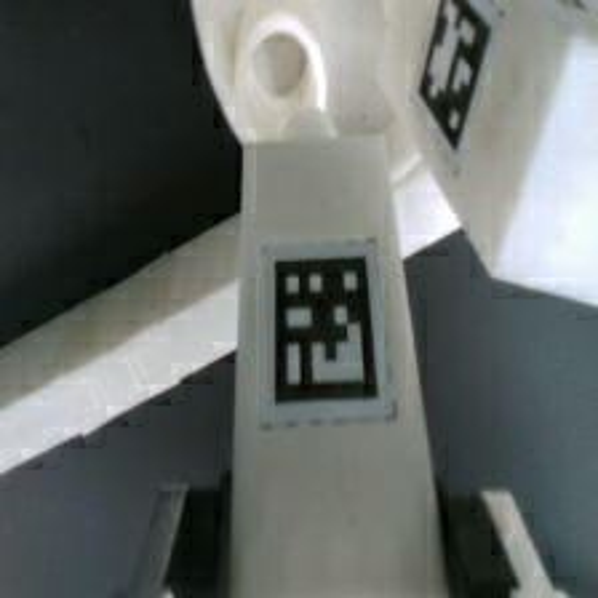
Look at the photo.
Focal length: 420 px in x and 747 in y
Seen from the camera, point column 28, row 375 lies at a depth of 194 millimeters.
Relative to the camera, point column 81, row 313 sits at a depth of 204 millimeters.
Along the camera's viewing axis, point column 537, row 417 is 271 millimeters out.
